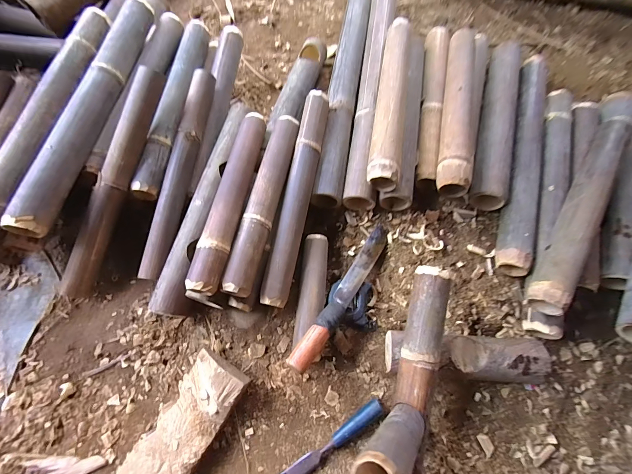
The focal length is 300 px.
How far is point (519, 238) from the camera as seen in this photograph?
0.58 meters

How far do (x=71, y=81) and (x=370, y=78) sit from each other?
2.157 feet

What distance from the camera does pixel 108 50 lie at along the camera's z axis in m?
0.65

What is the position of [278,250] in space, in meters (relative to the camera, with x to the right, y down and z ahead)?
(-0.069, 0.024, 0.572)

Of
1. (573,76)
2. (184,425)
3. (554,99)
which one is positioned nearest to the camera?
(184,425)

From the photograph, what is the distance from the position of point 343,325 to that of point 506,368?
0.946ft

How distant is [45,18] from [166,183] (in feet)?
2.03

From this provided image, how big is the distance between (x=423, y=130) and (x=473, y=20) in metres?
0.48

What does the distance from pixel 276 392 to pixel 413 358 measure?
0.27 meters

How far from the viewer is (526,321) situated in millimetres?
556

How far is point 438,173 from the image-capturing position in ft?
1.98

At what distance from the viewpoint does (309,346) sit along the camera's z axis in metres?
0.51

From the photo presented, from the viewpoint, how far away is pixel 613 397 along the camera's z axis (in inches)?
21.65

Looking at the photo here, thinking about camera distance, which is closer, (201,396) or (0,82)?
(201,396)

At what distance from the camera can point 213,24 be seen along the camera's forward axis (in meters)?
0.92

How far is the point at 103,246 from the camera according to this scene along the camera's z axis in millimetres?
612

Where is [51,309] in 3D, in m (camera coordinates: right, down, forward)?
(-0.540, 0.146, 0.631)

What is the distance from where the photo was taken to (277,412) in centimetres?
56.1

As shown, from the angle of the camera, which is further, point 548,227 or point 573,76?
point 573,76

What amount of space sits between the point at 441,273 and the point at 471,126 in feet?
1.25

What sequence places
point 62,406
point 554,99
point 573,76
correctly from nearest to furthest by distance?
1. point 62,406
2. point 554,99
3. point 573,76

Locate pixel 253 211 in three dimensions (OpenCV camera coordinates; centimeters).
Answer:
(-11.7, -4.9, 56.9)

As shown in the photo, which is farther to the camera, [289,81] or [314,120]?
[289,81]
